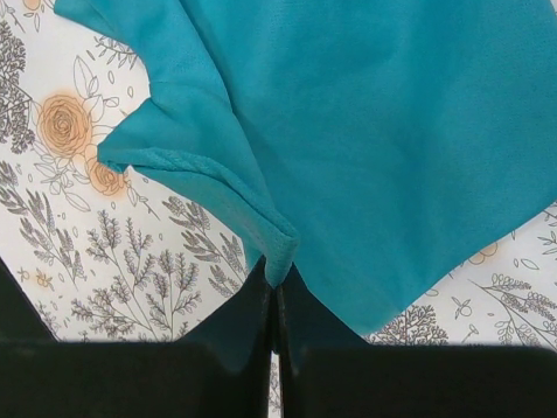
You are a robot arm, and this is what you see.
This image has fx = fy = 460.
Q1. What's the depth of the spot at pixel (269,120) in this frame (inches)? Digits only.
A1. 9.7

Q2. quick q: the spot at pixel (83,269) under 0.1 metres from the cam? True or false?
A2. false

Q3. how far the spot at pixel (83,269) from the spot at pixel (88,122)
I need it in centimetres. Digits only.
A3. 9.8

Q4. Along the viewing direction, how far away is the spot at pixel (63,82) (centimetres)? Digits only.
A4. 28.3

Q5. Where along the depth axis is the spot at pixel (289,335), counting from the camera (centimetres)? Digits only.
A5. 8.3

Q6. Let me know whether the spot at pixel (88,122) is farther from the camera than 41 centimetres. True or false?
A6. false

